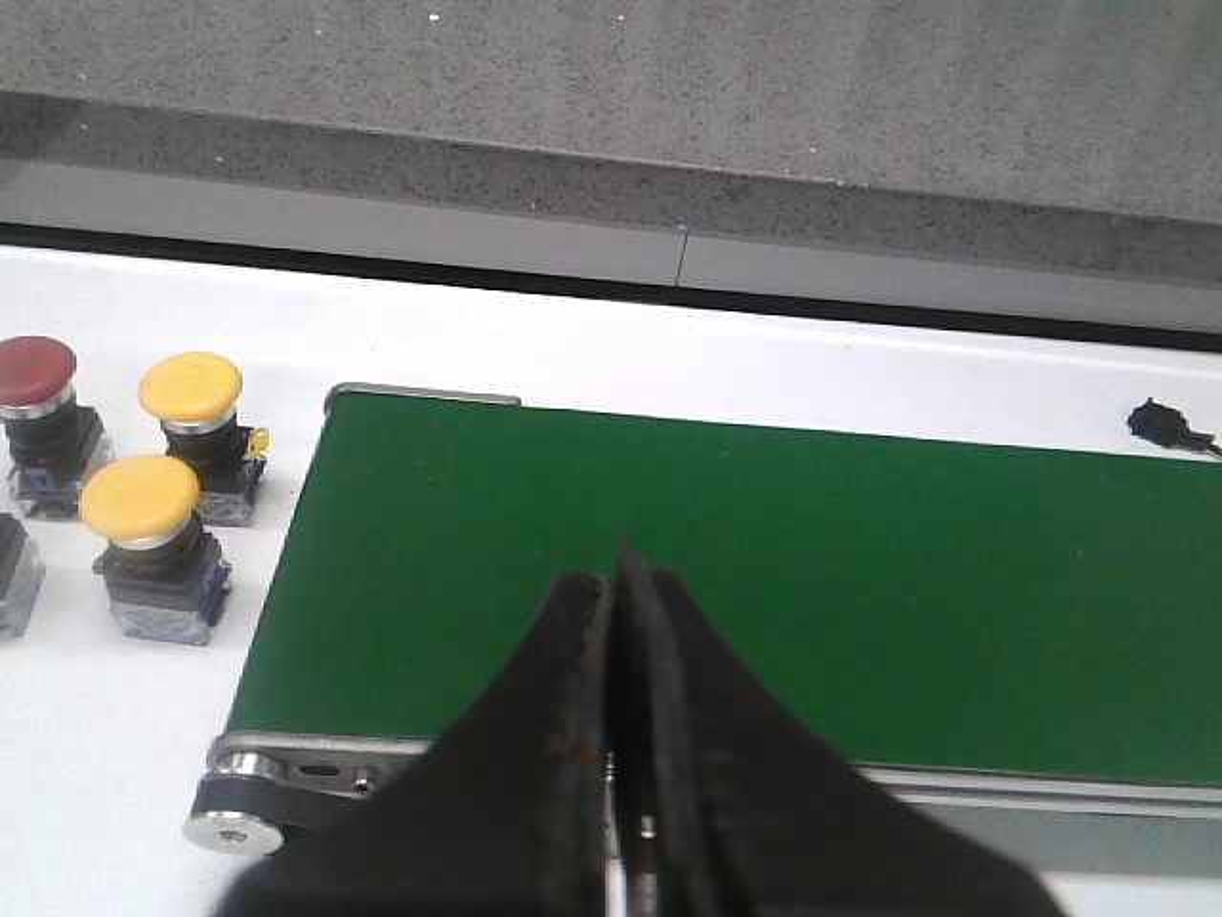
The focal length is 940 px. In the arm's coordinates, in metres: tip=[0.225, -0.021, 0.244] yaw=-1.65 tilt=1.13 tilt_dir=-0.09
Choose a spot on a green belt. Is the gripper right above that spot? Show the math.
Green belt: at (764, 575)
Spot straight below the gripper: below the picture
Gap right in the picture ≈ 0.070 m
Gap up in the picture ≈ 0.144 m
Picture right, in the arm's axes = (cos(yaw), sin(yaw)) = (cos(-1.65), sin(-1.65)) = (-0.079, -0.997)
Picture up, in the arm's axes = (-sin(yaw), cos(yaw)) = (0.997, -0.079)
Move = gap right * picture right + gap up * picture up = 0.070 * (-0.079, -0.997) + 0.144 * (0.997, -0.079) = (0.138, -0.081) m
New position = tip + move = (0.225, -0.021) + (0.138, -0.081) = (0.363, -0.102) m
Length of the move = sqrt(0.138^2 + (-0.081)^2) = 0.160 m
Lined up (within 0.02 m)? 0.160 >= 0.02, so no
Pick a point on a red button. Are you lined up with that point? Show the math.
Red button: at (35, 373)
Spot straight below the gripper: below the picture
Gap right in the picture ≈ -0.212 m
Gap up in the picture ≈ 0.210 m
Picture right, in the arm's axes = (cos(yaw), sin(yaw)) = (cos(-1.65), sin(-1.65)) = (-0.079, -0.997)
Picture up, in the arm's axes = (-sin(yaw), cos(yaw)) = (0.997, -0.079)
Move = gap right * picture right + gap up * picture up = -0.212 * (-0.079, -0.997) + 0.210 * (0.997, -0.079) = (0.226, 0.195) m
New position = tip + move = (0.225, -0.021) + (0.226, 0.195) = (0.451, 0.174) m
Length of the move = sqrt(0.226^2 + 0.195^2) = 0.298 m
Lined up (within 0.02 m)? 0.298 >= 0.02, so no
